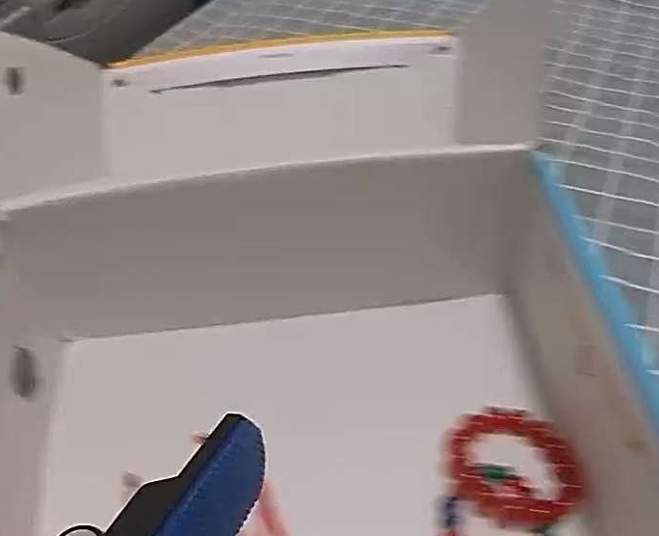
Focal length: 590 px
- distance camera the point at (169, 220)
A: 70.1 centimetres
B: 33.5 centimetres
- B
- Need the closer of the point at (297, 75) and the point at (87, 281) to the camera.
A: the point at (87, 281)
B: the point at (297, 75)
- A
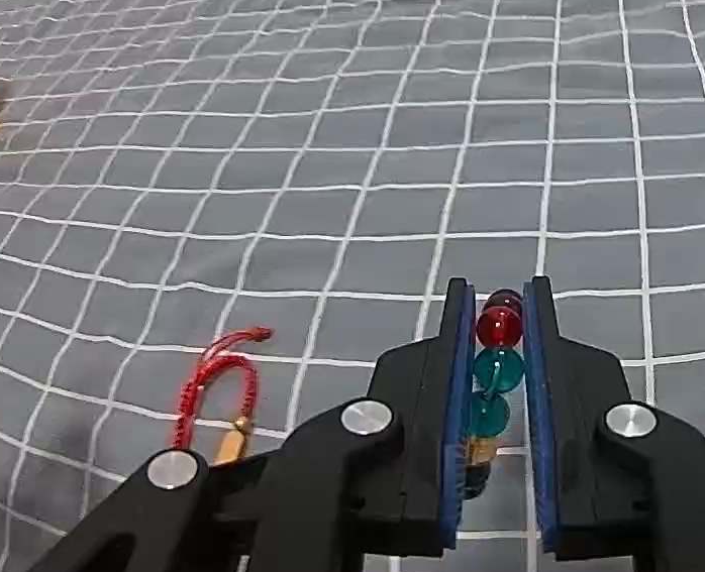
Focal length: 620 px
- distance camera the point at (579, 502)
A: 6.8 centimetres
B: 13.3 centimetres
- A
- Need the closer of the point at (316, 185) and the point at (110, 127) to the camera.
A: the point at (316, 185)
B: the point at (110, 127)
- A
